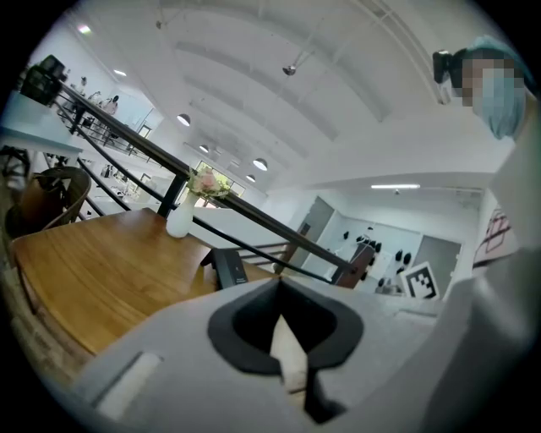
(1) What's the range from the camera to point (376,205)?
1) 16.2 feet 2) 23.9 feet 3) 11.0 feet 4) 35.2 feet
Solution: 3
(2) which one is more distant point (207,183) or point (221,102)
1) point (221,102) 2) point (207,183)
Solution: 1
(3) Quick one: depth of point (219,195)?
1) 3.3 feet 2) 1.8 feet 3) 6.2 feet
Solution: 2
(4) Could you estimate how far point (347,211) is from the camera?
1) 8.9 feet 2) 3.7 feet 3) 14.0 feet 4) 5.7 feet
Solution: 3
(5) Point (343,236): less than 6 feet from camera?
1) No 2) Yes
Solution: 1
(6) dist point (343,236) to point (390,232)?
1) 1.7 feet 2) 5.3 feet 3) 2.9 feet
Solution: 2
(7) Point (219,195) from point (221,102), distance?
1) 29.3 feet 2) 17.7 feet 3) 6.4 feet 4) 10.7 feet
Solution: 2
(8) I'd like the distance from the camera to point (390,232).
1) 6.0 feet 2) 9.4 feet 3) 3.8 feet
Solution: 2
